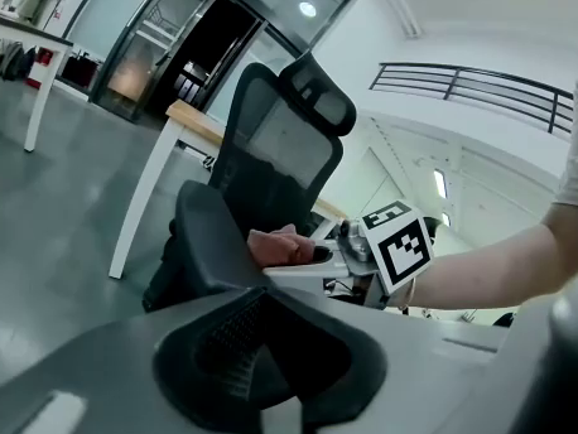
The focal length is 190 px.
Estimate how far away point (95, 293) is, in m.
0.543
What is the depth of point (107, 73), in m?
1.937
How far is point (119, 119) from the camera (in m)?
2.189
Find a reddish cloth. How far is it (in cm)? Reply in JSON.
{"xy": [280, 247], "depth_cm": 20.9}
